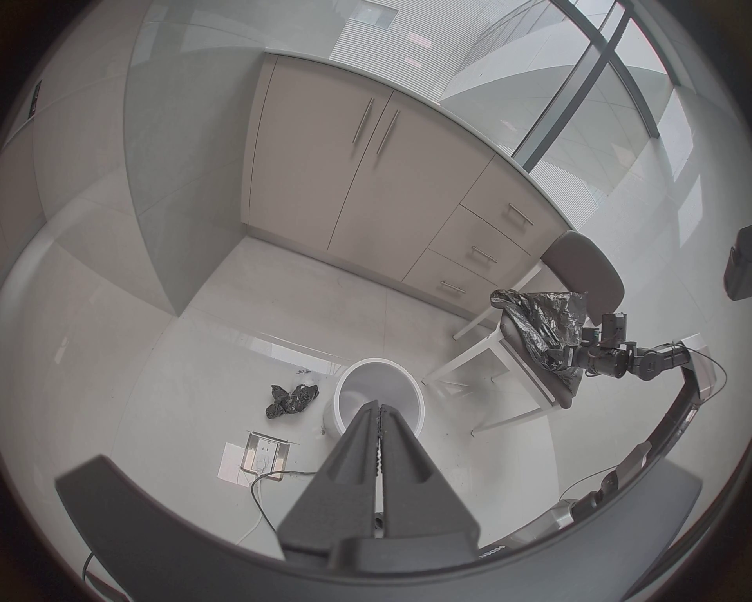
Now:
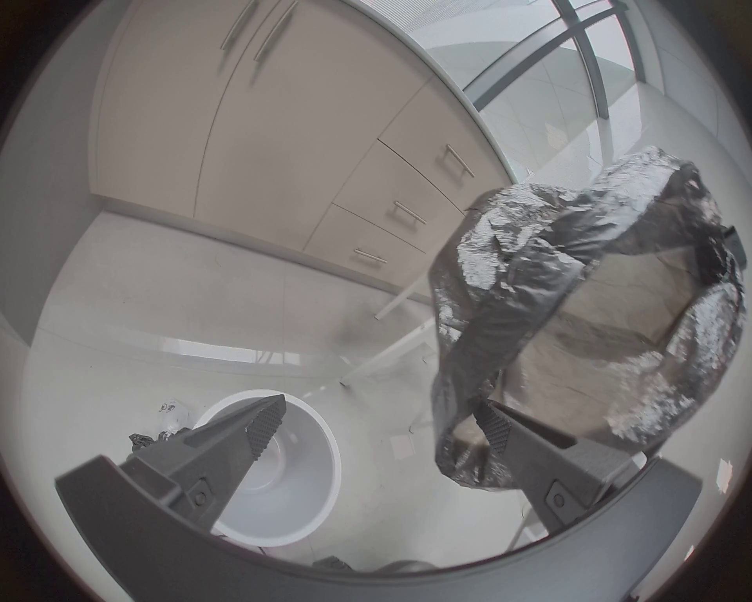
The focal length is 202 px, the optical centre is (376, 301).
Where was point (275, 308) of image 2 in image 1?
[380, 321]
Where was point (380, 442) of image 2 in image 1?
[446, 436]
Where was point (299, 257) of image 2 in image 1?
[397, 285]
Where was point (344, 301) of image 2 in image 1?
[429, 322]
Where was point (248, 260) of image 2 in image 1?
[360, 284]
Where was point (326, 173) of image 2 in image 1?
[423, 228]
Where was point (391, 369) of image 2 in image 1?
[462, 381]
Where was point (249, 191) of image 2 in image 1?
[369, 238]
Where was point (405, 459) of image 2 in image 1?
[464, 456]
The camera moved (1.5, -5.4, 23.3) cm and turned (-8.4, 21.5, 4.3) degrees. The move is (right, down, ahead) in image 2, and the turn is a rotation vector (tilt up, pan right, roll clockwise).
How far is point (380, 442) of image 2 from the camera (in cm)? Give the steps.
Match in image 1: (446, 436)
Lens distortion: too large to triangulate
Depth ≈ 59.0 cm
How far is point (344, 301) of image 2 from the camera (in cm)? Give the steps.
Match in image 1: (429, 322)
Lens distortion: small
Corrected for the turn = (429, 322) rotated by (8.4, -21.5, -4.3) degrees = (352, 291)
Disparity in y = 291 - 301 = -10 px
Pixels from centre = 291 - 301 = -10 px
Depth = (focal length * move down - pixels from centre * move ahead) / disparity = (202 * (-5.4) - (-10) * 23.3) / (-10) = (-1090.8 - (-233)) / (-10) = -857.8 / (-10) = 85.8 cm
